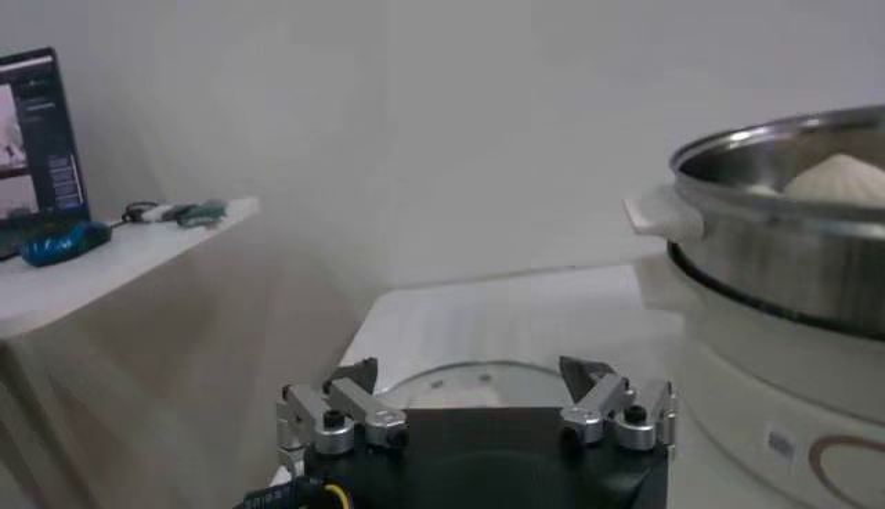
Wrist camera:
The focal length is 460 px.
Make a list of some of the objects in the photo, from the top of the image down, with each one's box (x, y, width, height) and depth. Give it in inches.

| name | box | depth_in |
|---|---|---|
| laptop | [0, 48, 90, 212] | 25.2 |
| white steamed bun | [784, 154, 101, 52] | 13.6 |
| blue computer mouse | [19, 221, 93, 46] | 18.8 |

